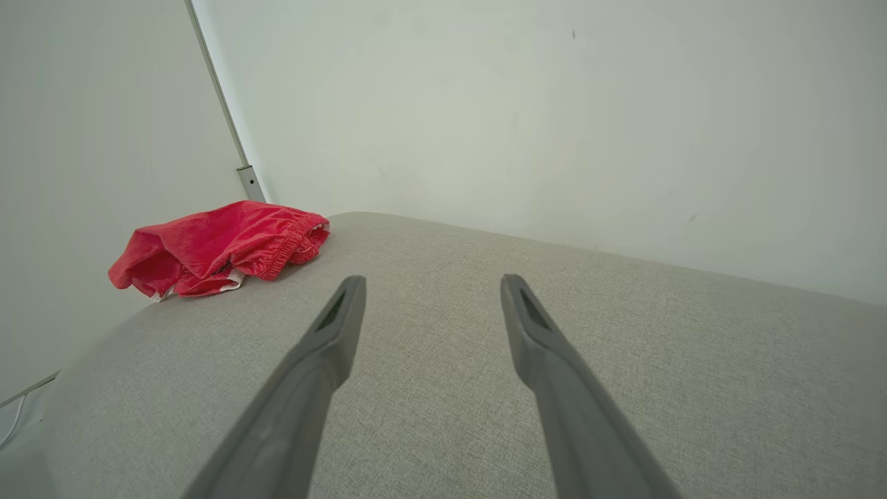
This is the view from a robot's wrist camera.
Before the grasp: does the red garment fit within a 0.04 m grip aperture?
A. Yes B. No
B.

